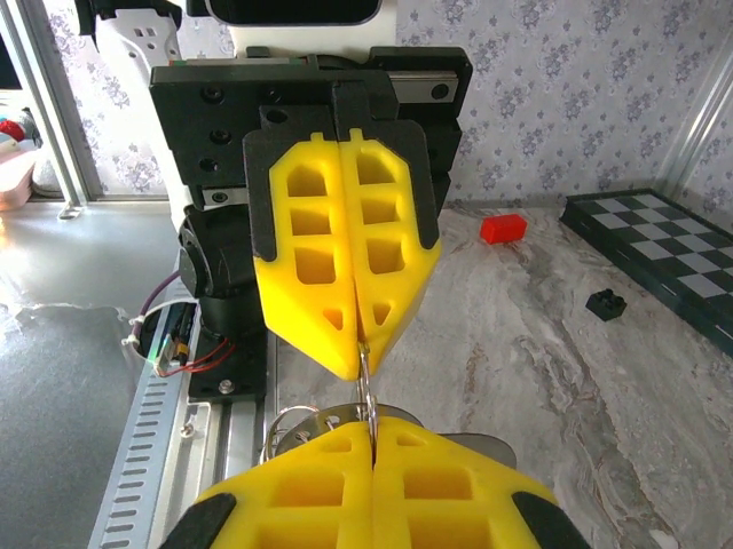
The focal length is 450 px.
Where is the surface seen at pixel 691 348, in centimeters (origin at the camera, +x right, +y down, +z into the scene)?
(37.5, 8.5, 51.4)

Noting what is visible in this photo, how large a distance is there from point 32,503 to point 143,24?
1.325 feet

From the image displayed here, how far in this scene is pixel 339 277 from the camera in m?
0.116

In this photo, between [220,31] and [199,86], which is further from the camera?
[220,31]

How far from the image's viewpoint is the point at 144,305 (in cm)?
49.2

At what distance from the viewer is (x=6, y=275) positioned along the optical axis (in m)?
0.529

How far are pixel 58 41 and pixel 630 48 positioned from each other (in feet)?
2.674

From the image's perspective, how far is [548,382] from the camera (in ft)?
1.505

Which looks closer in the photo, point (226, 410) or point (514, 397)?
point (226, 410)

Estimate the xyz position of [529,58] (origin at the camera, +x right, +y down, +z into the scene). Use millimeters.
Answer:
(245, -328, 672)

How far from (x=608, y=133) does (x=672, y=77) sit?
0.399ft

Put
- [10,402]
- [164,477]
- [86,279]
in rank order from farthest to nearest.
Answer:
[86,279], [10,402], [164,477]

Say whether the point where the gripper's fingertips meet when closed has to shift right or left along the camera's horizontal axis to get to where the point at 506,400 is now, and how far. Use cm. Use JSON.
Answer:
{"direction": "right", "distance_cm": 13.5}

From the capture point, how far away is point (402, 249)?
122 millimetres

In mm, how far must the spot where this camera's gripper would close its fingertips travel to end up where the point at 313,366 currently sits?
370

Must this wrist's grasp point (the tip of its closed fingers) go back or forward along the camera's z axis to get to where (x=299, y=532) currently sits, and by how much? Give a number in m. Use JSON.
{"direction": "back", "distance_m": 0.034}

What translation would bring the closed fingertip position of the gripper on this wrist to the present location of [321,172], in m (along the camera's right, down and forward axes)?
(-0.014, -0.064, 0.032)

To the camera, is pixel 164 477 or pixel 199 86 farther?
pixel 164 477

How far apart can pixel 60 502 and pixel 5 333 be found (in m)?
0.219

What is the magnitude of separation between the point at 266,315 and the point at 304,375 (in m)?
0.334

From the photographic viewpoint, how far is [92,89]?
610mm

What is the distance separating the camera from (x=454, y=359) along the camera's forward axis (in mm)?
476

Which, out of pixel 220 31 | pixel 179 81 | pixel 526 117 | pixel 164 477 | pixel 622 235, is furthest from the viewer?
pixel 526 117

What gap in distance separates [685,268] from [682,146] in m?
0.349

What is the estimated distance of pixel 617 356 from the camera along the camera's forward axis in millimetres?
496

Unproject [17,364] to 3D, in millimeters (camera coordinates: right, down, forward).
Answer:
(-338, 86, 428)

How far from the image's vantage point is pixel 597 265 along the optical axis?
2.087ft
